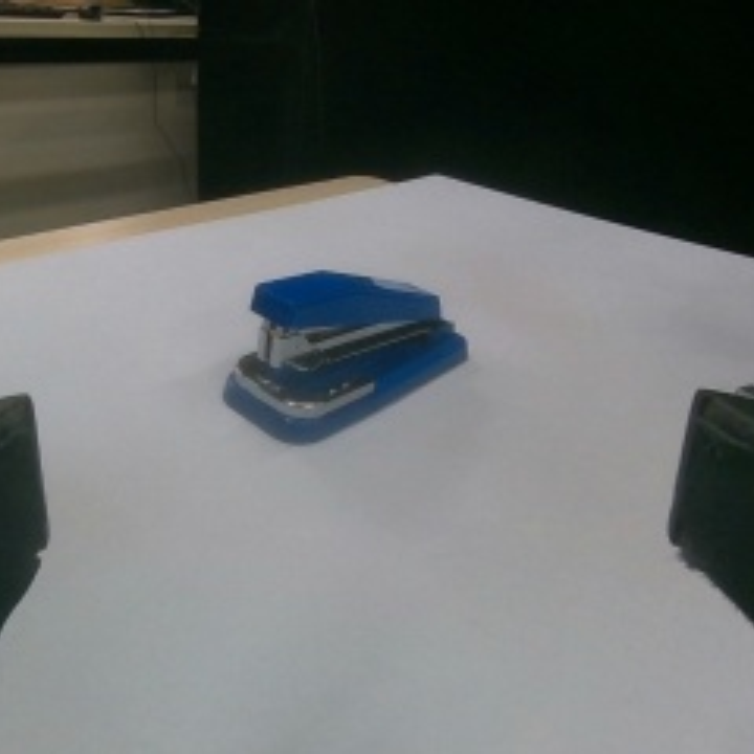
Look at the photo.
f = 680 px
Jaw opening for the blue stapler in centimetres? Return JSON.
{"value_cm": 7.0}

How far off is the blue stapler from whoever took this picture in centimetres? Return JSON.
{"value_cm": 32.3}

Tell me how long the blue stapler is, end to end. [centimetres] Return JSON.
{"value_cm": 11.1}

